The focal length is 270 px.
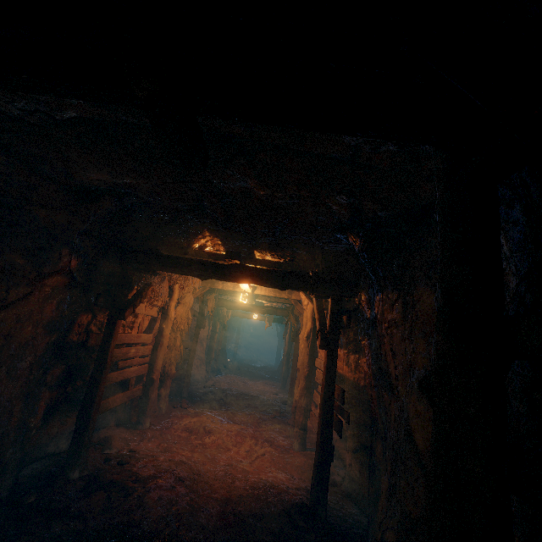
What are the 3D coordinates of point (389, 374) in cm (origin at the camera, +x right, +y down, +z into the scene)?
(165, 143, 375)

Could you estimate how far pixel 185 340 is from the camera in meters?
10.5

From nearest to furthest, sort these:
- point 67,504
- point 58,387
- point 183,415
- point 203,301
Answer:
point 67,504
point 58,387
point 183,415
point 203,301

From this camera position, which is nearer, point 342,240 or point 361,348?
point 342,240

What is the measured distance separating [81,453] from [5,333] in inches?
104

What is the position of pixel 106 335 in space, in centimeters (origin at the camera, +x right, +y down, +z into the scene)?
(-309, 122, 509)

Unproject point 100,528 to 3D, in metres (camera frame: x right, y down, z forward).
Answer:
(-2.28, 3.43, 3.62)

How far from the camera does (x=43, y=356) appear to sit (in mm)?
4242

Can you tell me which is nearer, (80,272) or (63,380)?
(80,272)

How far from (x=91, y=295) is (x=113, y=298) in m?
0.39

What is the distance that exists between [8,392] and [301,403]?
589cm

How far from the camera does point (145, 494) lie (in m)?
4.27

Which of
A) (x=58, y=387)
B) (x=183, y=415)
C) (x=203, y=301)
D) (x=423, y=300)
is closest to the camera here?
(x=423, y=300)

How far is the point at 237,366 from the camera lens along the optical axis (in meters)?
22.2

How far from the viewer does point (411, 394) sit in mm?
2941

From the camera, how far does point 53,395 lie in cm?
492

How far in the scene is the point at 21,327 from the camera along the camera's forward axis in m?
3.68

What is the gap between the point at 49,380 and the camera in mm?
4625

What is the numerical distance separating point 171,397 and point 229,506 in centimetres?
686

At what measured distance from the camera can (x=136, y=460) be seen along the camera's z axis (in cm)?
531

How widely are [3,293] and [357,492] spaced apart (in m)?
6.58

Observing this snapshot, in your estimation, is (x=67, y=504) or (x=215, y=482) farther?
(x=215, y=482)

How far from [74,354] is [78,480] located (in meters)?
2.06
